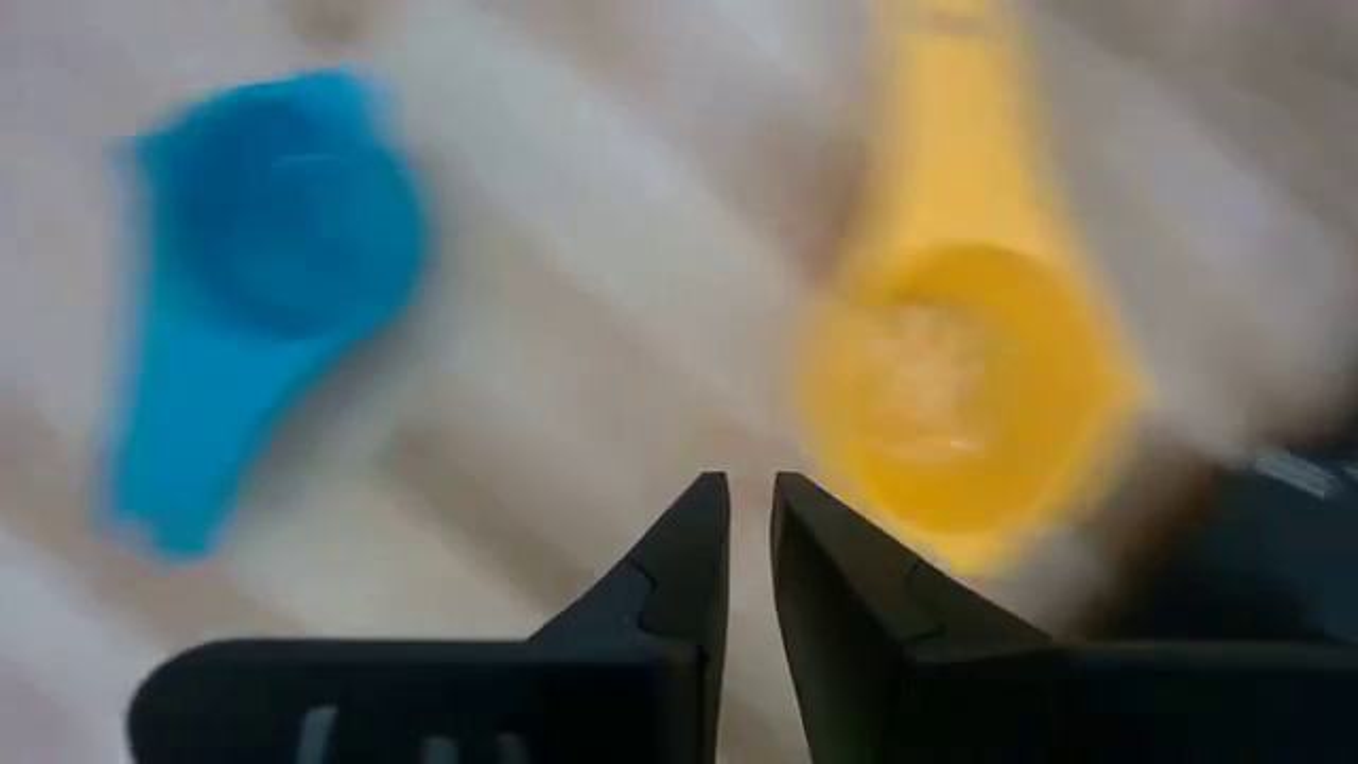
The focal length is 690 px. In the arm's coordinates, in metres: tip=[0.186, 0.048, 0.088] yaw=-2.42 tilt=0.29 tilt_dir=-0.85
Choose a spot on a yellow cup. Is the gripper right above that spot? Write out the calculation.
Yellow cup: pixel (966, 404)
Spot straight below the gripper: (723, 421)
Gap right in the image ≈ 0.078 m
Gap up in the image ≈ 0.006 m
Image right, in the arm's axes = (cos(yaw), sin(yaw)) = (cos(-2.42), sin(-2.42)) = (-0.751, -0.661)
Image up, in the arm's axes = (-sin(yaw), cos(yaw)) = (0.661, -0.751)
Move = gap right × image right + gap up × image up = 0.078 × (-0.751, -0.661) + 0.006 × (0.661, -0.751) = (-0.055, -0.056) m
Goal = tip + move = (0.186, 0.048) + (-0.055, -0.056) = (0.131, -0.008) m
Length of the move = √((-0.055)² + (-0.056)²) = 0.078 m
Lined up (within 0.02 m)? 0.078 ≥ 0.02, so no
